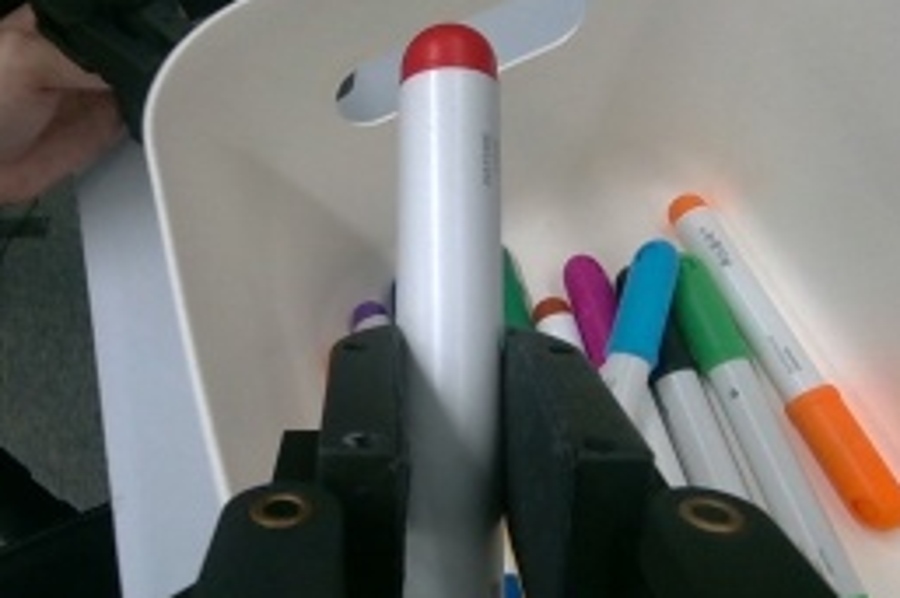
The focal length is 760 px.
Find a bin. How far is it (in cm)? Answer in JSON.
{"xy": [814, 68], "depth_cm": 21.6}
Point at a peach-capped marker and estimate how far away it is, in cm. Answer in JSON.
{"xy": [852, 463], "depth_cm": 23.1}
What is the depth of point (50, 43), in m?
0.29
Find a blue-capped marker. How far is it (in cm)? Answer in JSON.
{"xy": [646, 299], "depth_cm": 25.2}
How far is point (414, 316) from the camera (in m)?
0.11
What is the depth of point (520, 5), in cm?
37.1
